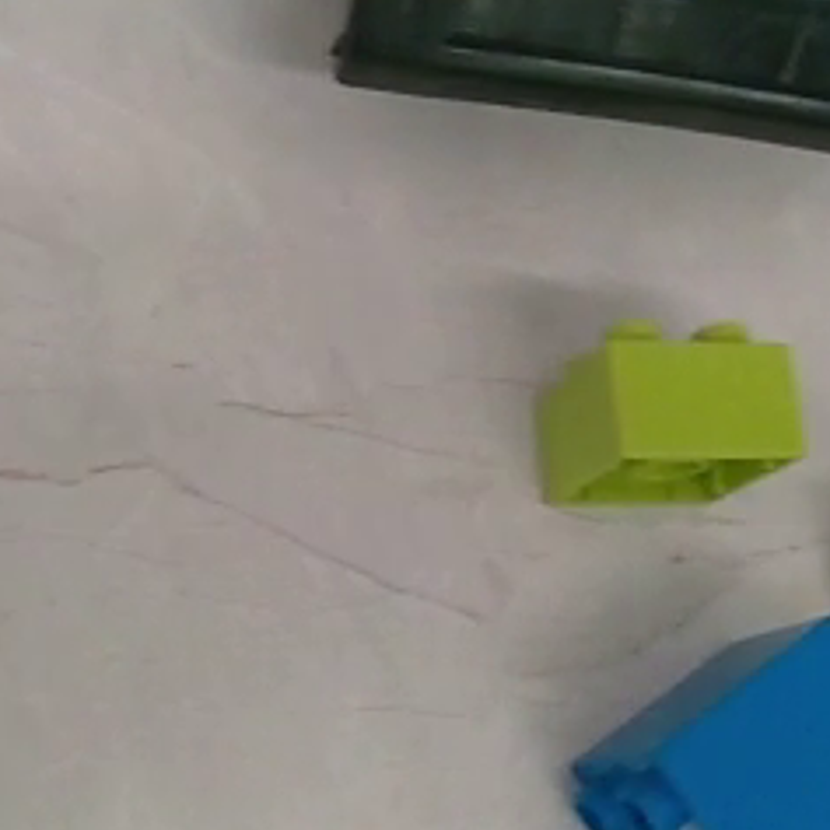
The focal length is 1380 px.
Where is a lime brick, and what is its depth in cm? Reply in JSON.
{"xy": [670, 415], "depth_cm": 21.0}
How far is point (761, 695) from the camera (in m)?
0.202
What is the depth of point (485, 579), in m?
0.229
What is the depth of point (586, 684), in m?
0.229
